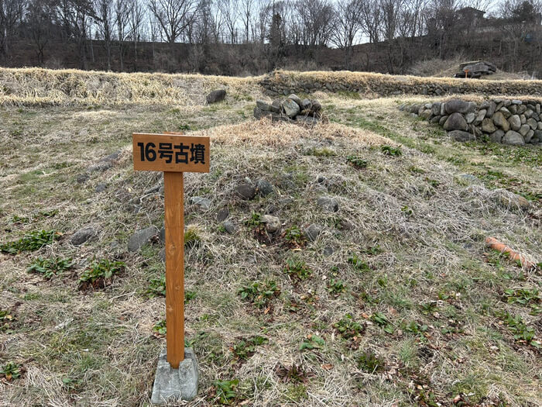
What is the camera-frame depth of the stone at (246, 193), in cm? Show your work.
Edges: (235, 192), (256, 192)
True span across the line of sight ≈ 28.5 cm
Apparent span = 256 − 235 = 21 px
Focal length ≈ 330 px
Distance = focal length × true span / apparent span = 330 × 28.5 / 21 = 447.9 cm
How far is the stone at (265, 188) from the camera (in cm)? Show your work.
Edges: (256, 187), (273, 187)
True span across the line of sight ≈ 23.3 cm
Apparent span = 273 − 256 = 17 px
Distance = focal length × true span / apparent span = 330 × 23.3 / 17 = 452.3 cm
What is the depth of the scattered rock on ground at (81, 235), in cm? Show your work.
Edges: (70, 242), (96, 228)
True span across the line of sight ≈ 37.8 cm
Apparent span = √((96 − 70)² + (242 − 228)²) = 30 px
Distance = focal length × true span / apparent span = 330 × 37.8 / 30 = 415.8 cm
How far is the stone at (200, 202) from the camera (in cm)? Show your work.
Edges: (190, 199), (211, 204)
True span across the line of sight ≈ 28.9 cm
Apparent span = √((211 − 190)² + (204 − 199)²) = 22 px
Distance = focal length × true span / apparent span = 330 × 28.9 / 22 = 433.5 cm
